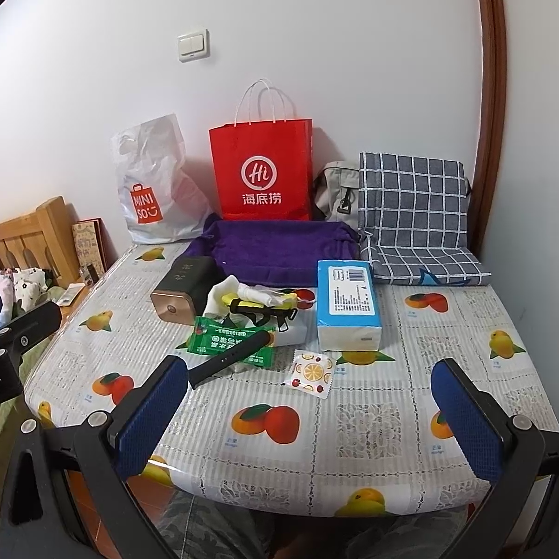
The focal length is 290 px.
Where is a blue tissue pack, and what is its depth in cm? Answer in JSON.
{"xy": [349, 304], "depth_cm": 40.9}
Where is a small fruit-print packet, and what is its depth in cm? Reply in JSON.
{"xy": [312, 373], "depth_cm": 37.4}
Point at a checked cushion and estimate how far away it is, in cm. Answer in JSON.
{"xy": [416, 211], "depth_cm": 60.5}
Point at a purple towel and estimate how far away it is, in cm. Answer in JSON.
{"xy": [277, 250], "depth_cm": 64.0}
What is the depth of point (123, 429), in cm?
6.0
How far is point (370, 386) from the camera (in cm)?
35.7
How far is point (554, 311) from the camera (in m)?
0.43
